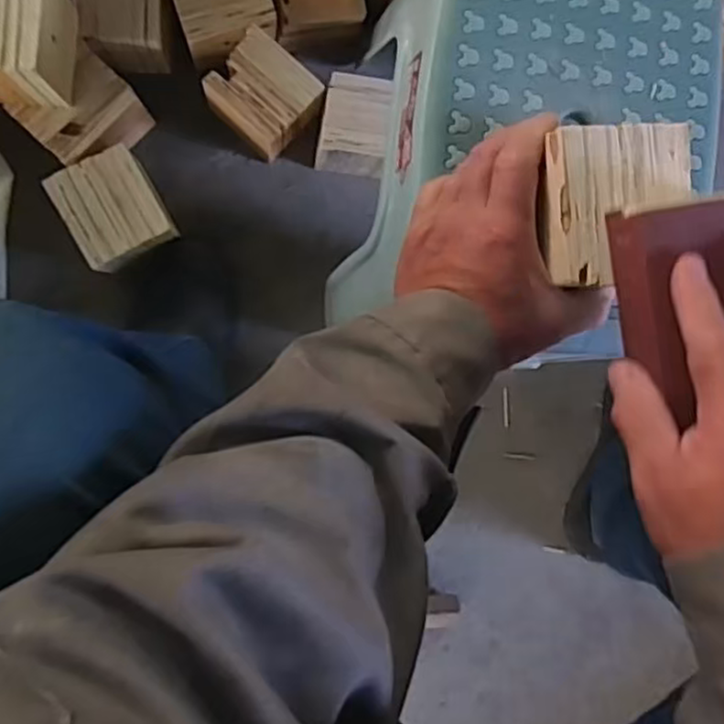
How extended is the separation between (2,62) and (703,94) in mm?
542

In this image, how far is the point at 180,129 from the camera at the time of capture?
28.85 inches

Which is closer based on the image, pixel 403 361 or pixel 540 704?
pixel 403 361

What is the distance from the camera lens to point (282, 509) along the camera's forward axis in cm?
28.2

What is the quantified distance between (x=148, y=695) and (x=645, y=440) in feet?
0.808

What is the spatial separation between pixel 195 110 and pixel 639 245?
21.25 inches

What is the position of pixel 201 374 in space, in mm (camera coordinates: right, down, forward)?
(-140, 9, 626)

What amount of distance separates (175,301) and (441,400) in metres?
0.432

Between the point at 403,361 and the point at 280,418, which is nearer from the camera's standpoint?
the point at 280,418

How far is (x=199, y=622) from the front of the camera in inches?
8.97

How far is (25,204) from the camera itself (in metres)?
0.684

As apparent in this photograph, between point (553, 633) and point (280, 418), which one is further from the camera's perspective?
point (553, 633)

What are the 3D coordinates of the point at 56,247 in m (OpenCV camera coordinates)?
(-0.299, -0.113, 0.685)

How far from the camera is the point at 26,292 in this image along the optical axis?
673 mm

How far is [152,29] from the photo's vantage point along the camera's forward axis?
0.645m

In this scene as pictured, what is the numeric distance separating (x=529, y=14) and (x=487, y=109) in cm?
7.6

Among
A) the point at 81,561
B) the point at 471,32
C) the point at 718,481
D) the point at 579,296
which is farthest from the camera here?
the point at 471,32

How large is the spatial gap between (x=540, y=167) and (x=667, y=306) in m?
0.108

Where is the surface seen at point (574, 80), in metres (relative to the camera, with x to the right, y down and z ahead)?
(0.150, -0.199, 0.474)

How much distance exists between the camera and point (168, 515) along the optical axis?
262 millimetres

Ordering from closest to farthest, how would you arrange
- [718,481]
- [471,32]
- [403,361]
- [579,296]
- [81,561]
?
[81,561]
[718,481]
[403,361]
[579,296]
[471,32]

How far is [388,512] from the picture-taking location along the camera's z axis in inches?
13.01

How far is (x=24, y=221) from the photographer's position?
0.680 m
